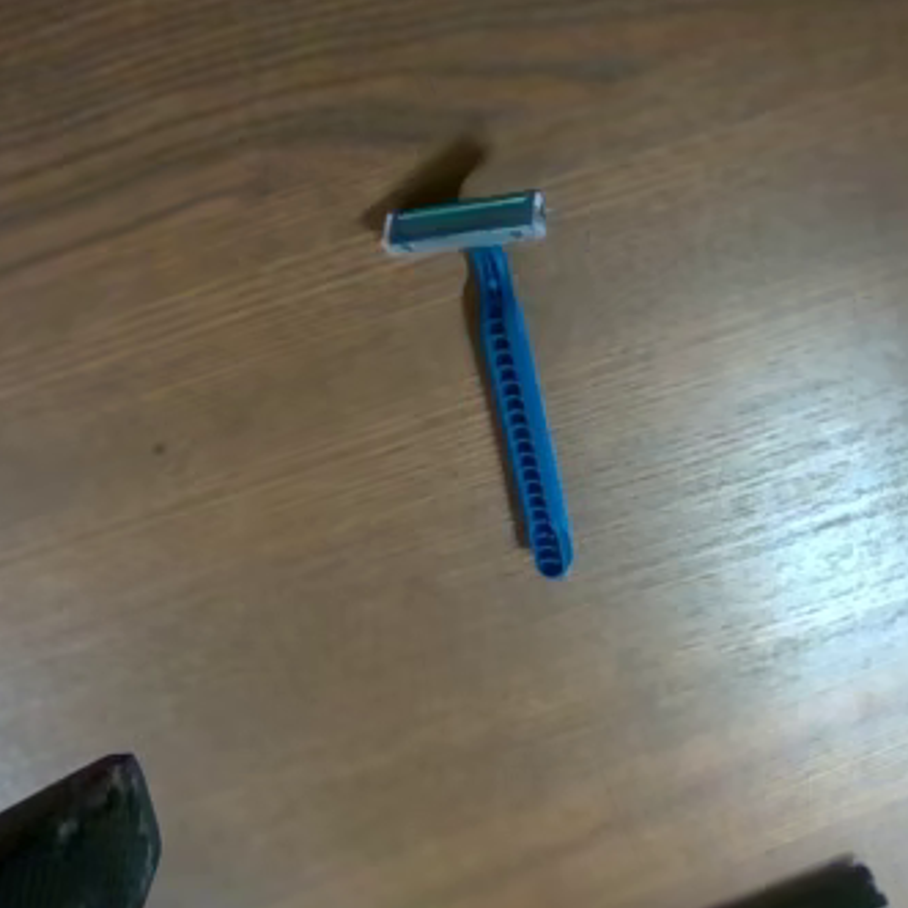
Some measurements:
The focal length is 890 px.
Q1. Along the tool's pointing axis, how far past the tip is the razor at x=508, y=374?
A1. Roughly 169 mm

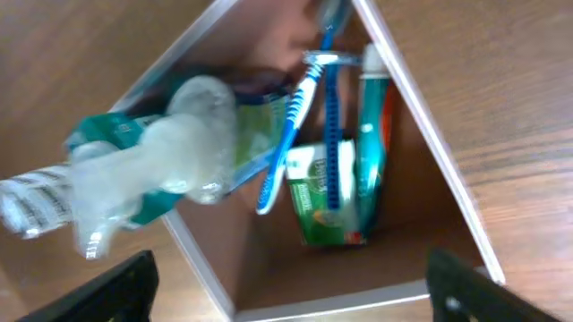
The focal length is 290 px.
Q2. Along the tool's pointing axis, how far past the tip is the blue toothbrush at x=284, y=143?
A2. Roughly 145 mm

